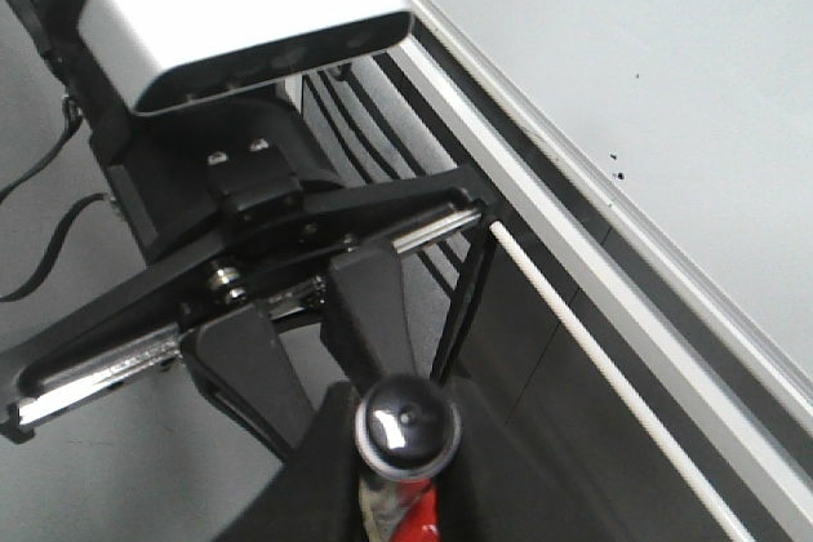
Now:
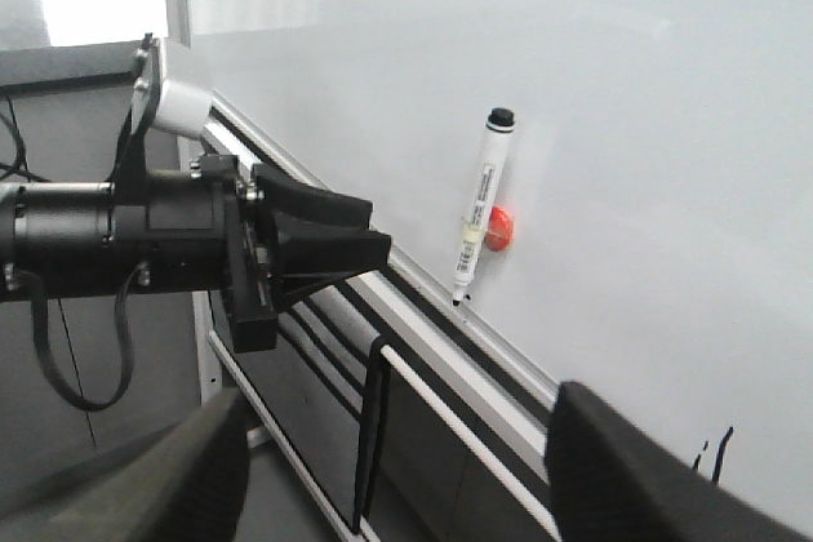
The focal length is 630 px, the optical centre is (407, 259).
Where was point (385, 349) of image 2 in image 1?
[494, 225]
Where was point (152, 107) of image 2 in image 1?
moved
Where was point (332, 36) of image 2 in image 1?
out of view
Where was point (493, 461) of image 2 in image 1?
[608, 365]
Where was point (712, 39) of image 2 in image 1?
out of view
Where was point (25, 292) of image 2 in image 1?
moved
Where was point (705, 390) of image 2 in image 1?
out of view
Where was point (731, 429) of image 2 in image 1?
out of view
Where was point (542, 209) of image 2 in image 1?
[766, 68]
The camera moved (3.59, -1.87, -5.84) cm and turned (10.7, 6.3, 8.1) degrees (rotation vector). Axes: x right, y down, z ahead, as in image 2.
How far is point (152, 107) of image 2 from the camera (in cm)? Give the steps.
In image 1: it moved, so can't triangulate
Estimated depth ≈ 26.7 cm
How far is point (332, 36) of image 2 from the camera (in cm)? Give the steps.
In image 1: out of view, so can't triangulate
Estimated depth ≈ 48.1 cm
